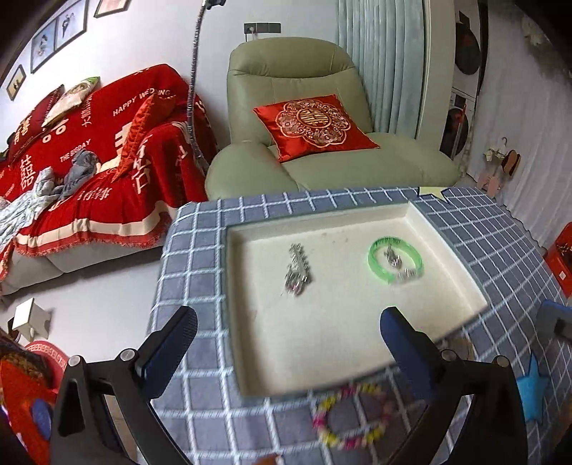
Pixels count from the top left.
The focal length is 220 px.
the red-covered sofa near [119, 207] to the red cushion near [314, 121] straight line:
84.7 cm
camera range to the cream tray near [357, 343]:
19.7 cm
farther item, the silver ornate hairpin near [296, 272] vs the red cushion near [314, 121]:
the red cushion
